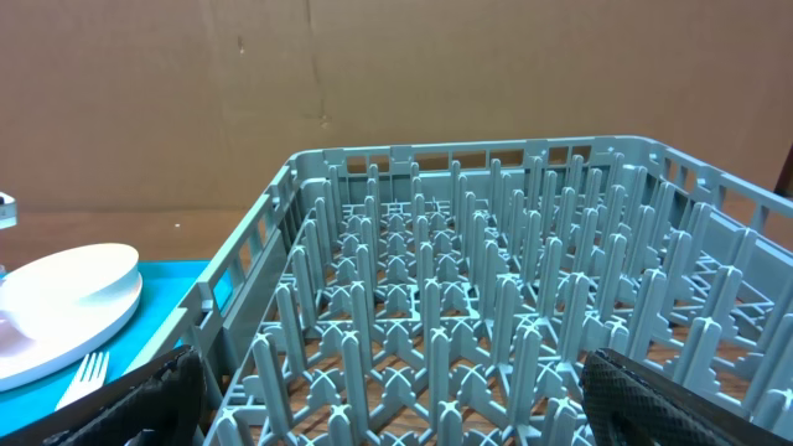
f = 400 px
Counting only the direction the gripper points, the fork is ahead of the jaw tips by 17 centimetres.
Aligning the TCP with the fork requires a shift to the left.
